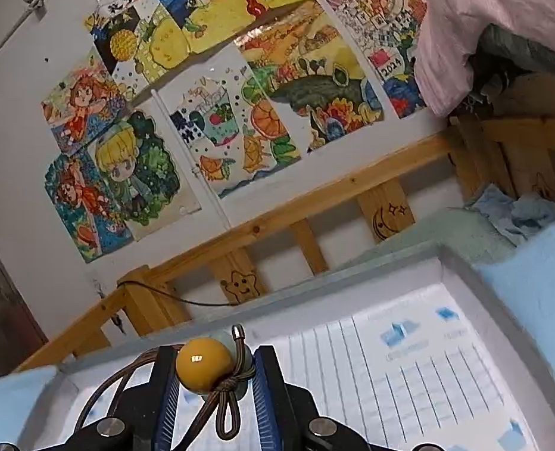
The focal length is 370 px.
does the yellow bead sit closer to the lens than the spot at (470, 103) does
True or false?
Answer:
true
